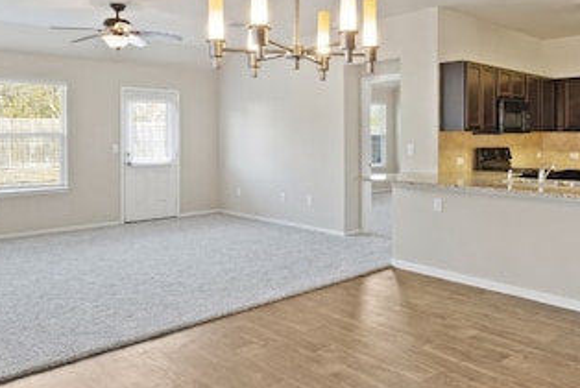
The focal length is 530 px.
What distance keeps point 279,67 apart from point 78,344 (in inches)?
203

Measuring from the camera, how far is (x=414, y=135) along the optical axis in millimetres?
5814

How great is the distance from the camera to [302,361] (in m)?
3.30

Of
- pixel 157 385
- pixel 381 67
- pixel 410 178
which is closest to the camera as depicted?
pixel 157 385

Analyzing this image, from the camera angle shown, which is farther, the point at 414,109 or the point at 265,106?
the point at 265,106

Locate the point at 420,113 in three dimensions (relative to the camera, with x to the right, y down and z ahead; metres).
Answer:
(1.47, -0.91, 5.73)

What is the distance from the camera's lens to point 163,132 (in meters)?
8.93

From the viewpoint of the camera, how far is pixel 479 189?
14.5 ft

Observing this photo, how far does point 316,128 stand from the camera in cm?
738

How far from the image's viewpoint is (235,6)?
541cm

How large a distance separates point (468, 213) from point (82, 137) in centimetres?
584

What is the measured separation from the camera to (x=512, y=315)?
386cm

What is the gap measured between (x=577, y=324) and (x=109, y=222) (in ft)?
22.2

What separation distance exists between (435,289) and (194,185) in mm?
5532

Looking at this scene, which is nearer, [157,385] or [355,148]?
[157,385]

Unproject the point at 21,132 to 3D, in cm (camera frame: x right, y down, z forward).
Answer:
(-356, -88, 765)

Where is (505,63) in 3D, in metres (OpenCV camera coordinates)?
(2.71, -1.64, 6.23)

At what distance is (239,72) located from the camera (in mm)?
8696

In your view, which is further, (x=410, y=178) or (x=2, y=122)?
(x=2, y=122)

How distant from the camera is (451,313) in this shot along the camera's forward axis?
3.96 meters

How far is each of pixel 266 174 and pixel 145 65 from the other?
2.53 metres

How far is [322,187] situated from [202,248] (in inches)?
72.9

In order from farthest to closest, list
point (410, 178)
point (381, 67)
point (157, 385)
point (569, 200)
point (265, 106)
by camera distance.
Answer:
1. point (265, 106)
2. point (381, 67)
3. point (410, 178)
4. point (569, 200)
5. point (157, 385)
